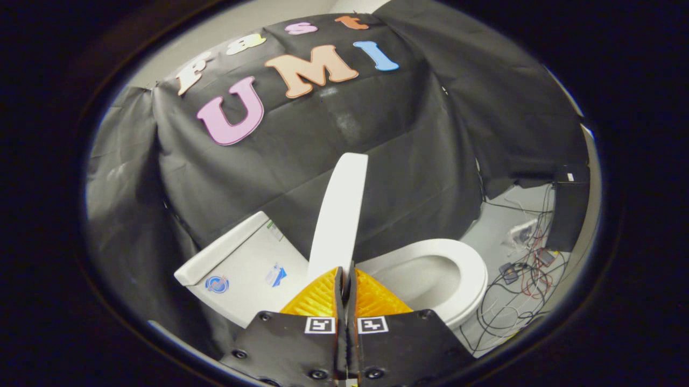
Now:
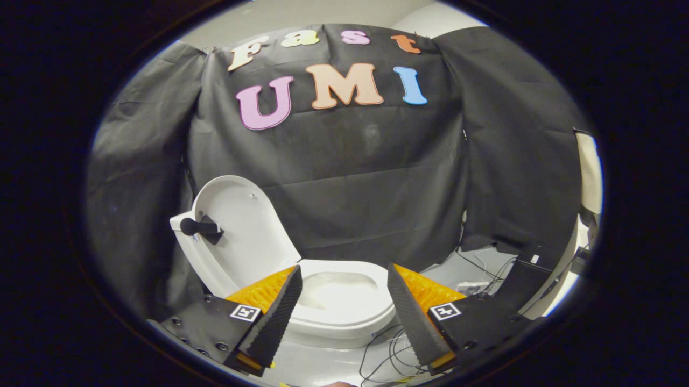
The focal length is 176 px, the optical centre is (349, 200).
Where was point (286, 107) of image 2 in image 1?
[257, 108]
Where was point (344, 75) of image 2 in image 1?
[308, 60]
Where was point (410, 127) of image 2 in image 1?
[393, 92]
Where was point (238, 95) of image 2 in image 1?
[199, 115]
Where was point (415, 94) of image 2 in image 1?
[385, 62]
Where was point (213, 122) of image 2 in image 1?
[183, 152]
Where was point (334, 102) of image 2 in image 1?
[308, 87]
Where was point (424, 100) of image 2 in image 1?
[395, 65]
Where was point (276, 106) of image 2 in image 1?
[246, 110]
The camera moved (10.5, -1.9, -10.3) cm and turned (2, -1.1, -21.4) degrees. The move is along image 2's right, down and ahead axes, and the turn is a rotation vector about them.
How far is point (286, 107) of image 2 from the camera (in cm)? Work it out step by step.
In image 1: (257, 108)
Lens distortion: too large to triangulate
Estimated depth ≈ 66.1 cm
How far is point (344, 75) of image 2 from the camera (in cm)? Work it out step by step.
In image 1: (308, 60)
Lens distortion: too large to triangulate
Estimated depth ≈ 63.0 cm
